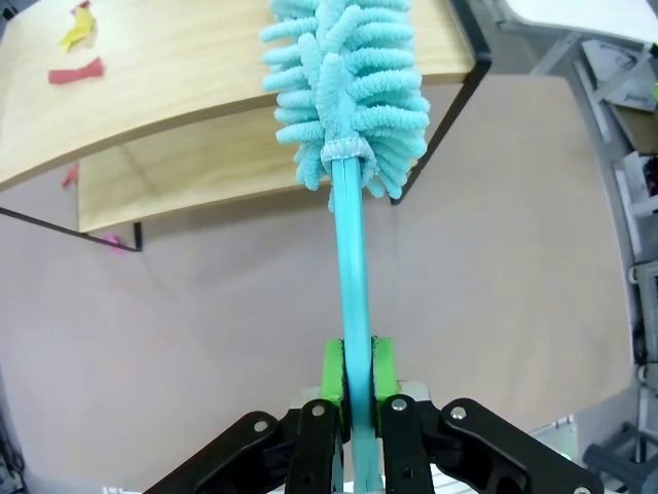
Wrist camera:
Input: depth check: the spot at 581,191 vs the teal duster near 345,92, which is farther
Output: Farther: the spot at 581,191
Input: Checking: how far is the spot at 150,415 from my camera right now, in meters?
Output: Approximately 0.498 m.
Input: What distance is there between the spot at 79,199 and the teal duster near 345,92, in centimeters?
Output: My estimate is 40.0 cm.
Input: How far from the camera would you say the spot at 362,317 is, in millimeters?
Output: 127 mm or so.
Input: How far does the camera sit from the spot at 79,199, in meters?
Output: Approximately 0.373 m.
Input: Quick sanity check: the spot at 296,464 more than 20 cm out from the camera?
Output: nope
